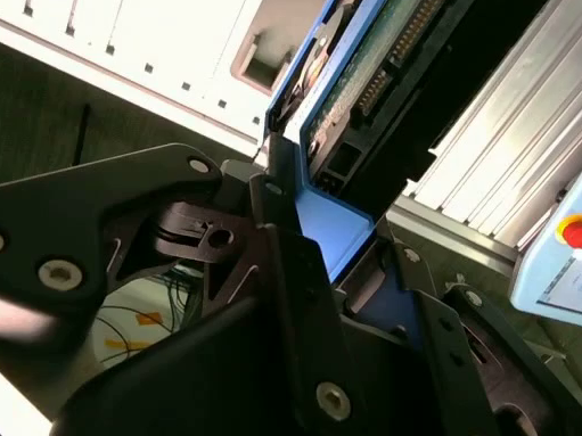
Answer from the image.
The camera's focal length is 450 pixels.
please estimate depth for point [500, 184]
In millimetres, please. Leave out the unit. 514
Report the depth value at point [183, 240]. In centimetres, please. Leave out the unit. 11.2
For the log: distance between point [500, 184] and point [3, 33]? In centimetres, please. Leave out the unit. 54.1
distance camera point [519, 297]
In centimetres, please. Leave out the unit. 54.8
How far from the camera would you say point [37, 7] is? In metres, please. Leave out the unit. 0.414
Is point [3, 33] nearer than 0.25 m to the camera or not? Nope.
